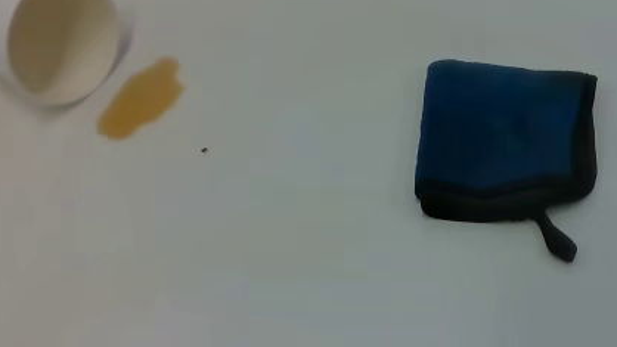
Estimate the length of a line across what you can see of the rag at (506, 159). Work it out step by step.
True span ≈ 11.5 cm
Endpoints: (418, 150), (596, 169)
Span in pixels = √((596 − 418)² + (169 − 150)²) = 179 px
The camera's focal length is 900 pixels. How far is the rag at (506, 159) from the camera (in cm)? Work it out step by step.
Depth = focal length × true span ÷ span in pixels = 900 × 11.5 ÷ 179 = 57.8 cm
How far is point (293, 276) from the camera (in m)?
0.552
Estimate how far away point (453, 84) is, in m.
0.605
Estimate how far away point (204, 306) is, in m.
0.542
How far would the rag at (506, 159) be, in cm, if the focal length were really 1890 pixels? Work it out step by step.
Depth = focal length × true span ÷ span in pixels = 1890 × 11.5 ÷ 179 = 121.4 cm
